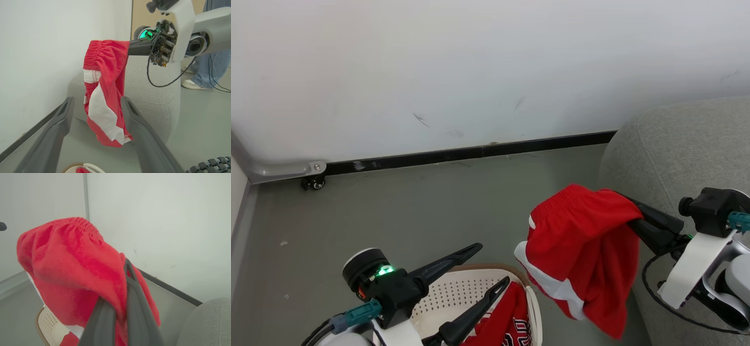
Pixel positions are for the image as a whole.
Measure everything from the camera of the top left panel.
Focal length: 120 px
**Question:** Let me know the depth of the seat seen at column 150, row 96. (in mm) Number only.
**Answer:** 498

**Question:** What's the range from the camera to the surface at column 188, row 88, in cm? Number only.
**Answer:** 115.5

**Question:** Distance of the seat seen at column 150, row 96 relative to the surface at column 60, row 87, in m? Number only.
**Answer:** 0.686

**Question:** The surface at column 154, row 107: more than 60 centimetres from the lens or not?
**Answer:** no

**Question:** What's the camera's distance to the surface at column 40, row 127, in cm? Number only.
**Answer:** 77.2

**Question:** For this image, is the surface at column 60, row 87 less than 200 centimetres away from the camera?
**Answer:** yes

